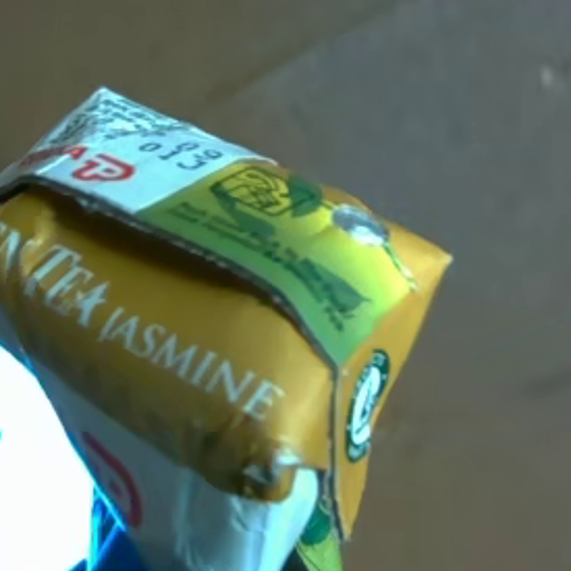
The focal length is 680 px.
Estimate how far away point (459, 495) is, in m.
0.272
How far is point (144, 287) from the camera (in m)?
0.068
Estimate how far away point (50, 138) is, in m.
0.087
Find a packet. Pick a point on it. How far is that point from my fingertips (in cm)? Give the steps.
Where the fingertips would meet: pixel (198, 518), depth ~ 9.5 cm
Packet: pixel (202, 293), depth ~ 6.6 cm
Forward = object depth - fingertip depth = 6.6 - 9.5 = -2.9 cm
Right of the fingertips ~ 0.0 cm
Down from the fingertips ~ -3.3 cm
Straight-line distance = sqrt(forward**2 + right**2 + down**2) = sqrt((-2.9)**2 + 0.0**2 + (-3.3)**2) = 4.4 cm
